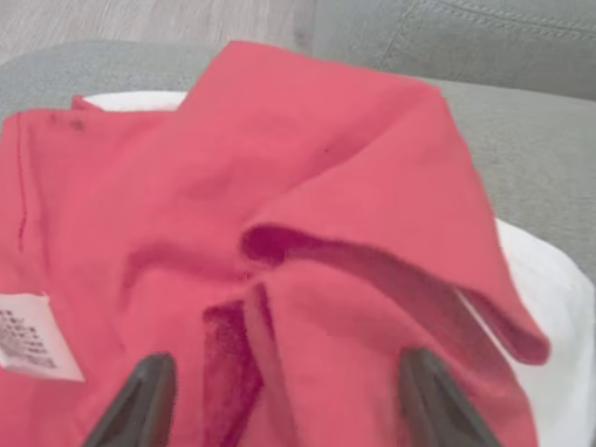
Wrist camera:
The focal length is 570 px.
Depth-wise, the small white label located at 15,329 exceeds the surface at 463,298 by 1.3 in.
Along the camera's viewing axis, the surface at 419,240 is 4.4 in out.
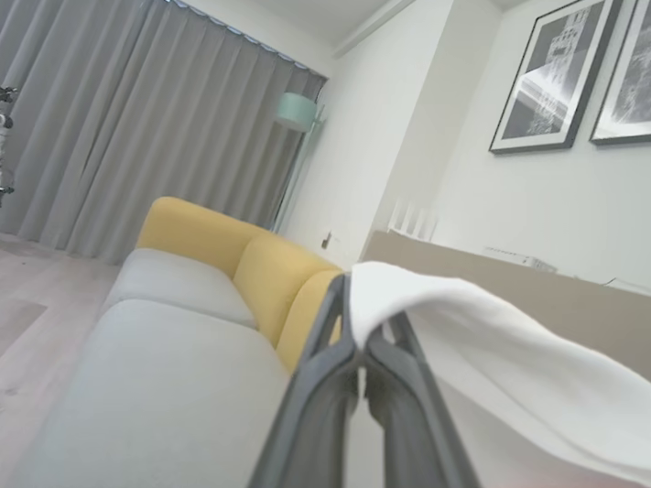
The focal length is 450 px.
Depth-wise, the surface at 537,132 exceeds the white sleeve located at 550,394 by 59.7 in.
Along the camera's viewing axis, the surface at 447,92 is 84.1 in out.
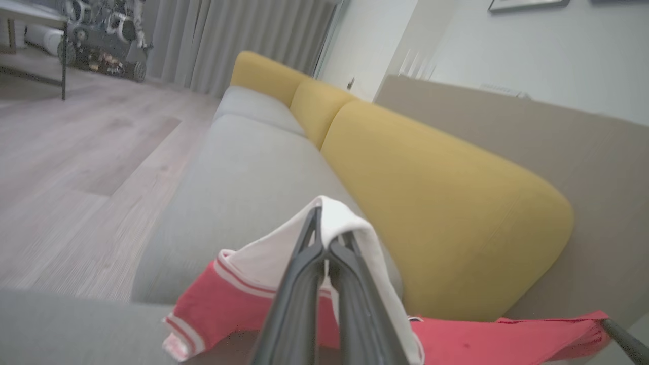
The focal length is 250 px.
Depth-wise, the surface at 168,184 exceeds the surface at 243,233 by 25.8 in.
Along the camera's viewing axis, the surface at 160,77 is 115.2 in out.
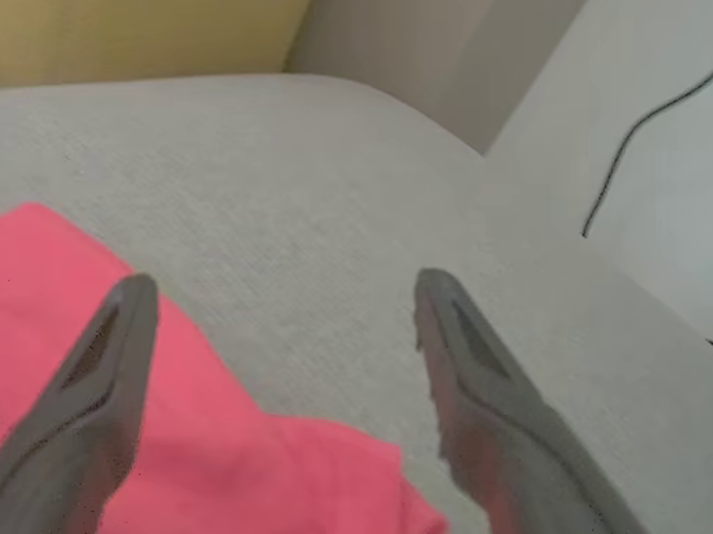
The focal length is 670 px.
Depth-wise, the surface at 514,11 exceeds the surface at 617,386 by 10.3 in.
Along the camera's viewing axis, the surface at 217,140 is 15.9 in out.
